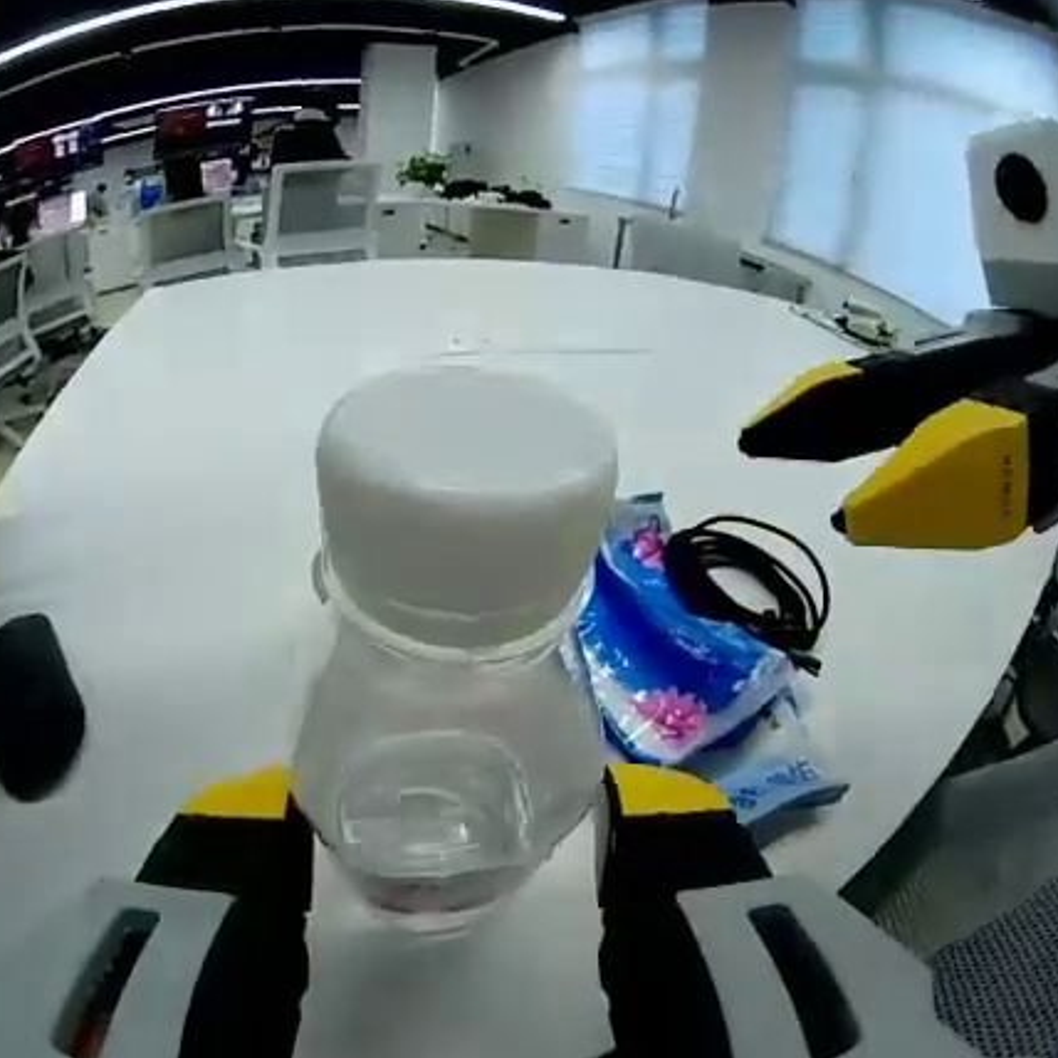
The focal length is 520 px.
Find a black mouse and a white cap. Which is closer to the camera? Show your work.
Black mouse: at (25, 705), depth ≈ 17.0 cm
White cap: at (465, 478), depth ≈ 5.2 cm
Comparison: 5.2 < 17.0
Closer: white cap
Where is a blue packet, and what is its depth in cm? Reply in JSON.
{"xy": [683, 683], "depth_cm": 20.6}
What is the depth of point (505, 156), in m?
4.21
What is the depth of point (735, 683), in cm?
18.8
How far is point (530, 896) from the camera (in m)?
0.16
